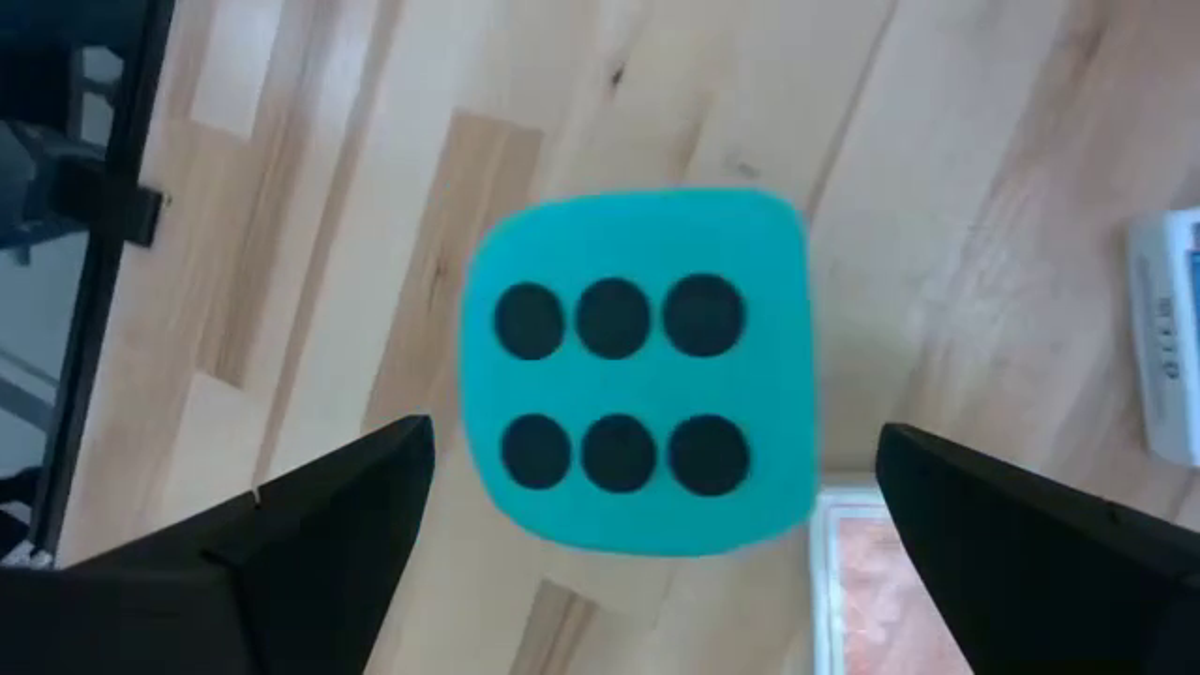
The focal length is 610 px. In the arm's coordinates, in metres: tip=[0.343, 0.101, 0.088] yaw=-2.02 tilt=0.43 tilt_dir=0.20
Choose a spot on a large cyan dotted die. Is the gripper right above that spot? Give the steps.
Large cyan dotted die: pixel (640, 383)
Where the gripper would land: (668, 434)
Gap right in the picture ≈ -0.006 m
Gap up in the picture ≈ 0.009 m
Picture right, in the arm's axes = (cos(yaw), sin(yaw)) = (cos(-2.02), sin(-2.02)) = (-0.434, -0.901)
Picture up, in the arm's axes = (-sin(yaw), cos(yaw)) = (0.901, -0.434)
Move = gap right × picture right + gap up × picture up = -0.006 × (-0.434, -0.901) + 0.009 × (0.901, -0.434) = (0.011, 0.002) m
Target = tip + move = (0.343, 0.101) + (0.011, 0.002) = (0.354, 0.103) m
Length of the move = √(0.011² + 0.002²) = 0.011 m
Lined up (within 0.02 m)? 0.011 < 0.02, so yes
